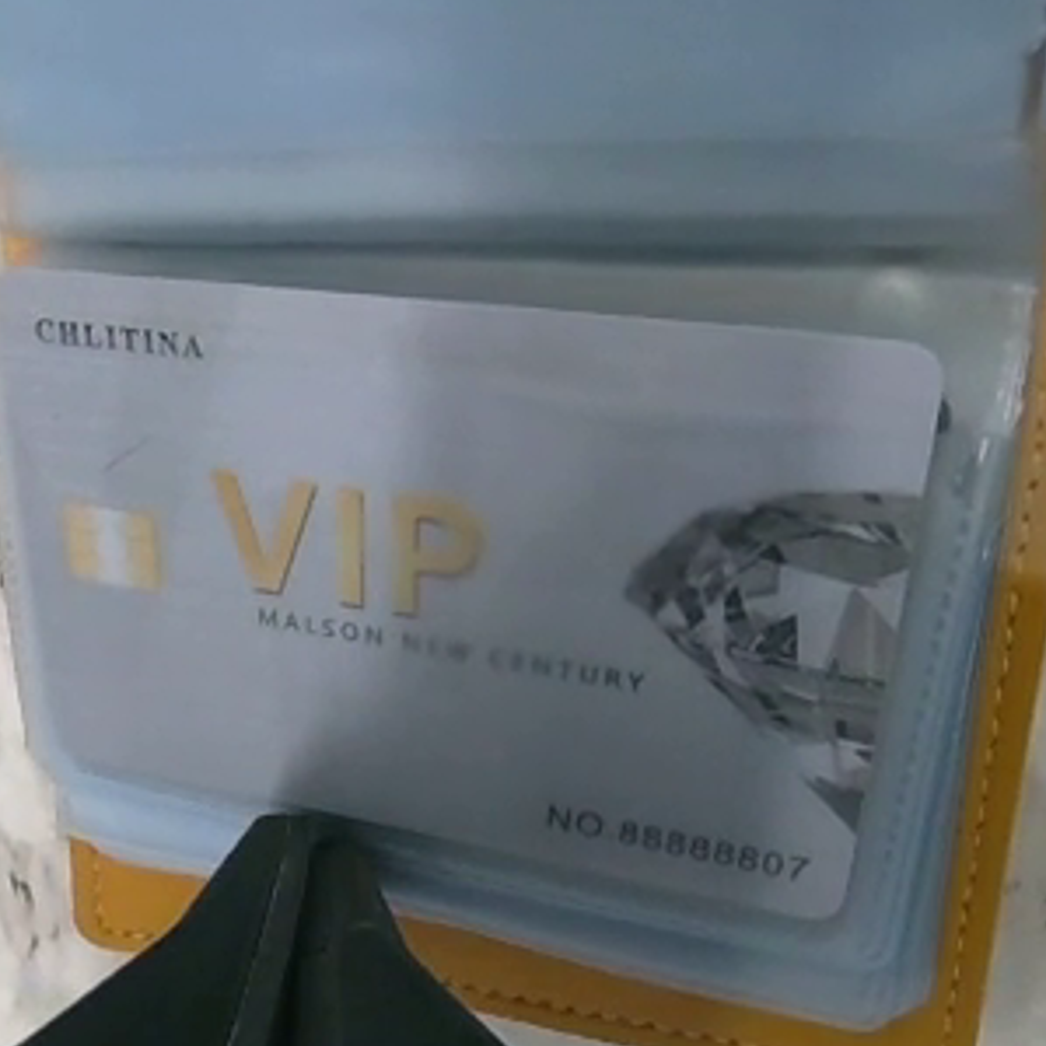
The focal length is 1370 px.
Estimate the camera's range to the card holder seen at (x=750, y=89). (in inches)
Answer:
Approximately 4.4 inches.
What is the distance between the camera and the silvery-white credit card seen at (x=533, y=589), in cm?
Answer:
Approximately 12.7 centimetres.
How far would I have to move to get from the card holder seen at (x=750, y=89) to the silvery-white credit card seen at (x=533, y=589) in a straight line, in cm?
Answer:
Approximately 4.5 centimetres.
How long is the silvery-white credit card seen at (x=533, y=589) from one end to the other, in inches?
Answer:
Approximately 3.5 inches.
